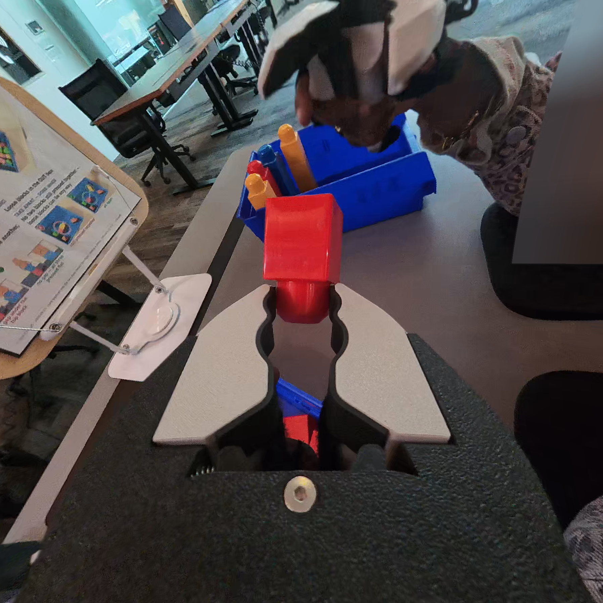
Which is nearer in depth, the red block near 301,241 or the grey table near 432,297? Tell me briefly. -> The red block sits closer.
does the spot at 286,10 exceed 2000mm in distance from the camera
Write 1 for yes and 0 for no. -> 1
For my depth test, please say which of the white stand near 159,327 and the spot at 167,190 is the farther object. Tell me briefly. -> The spot at 167,190 is deeper.
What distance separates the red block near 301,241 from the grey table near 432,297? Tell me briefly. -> Best guess: 275mm.
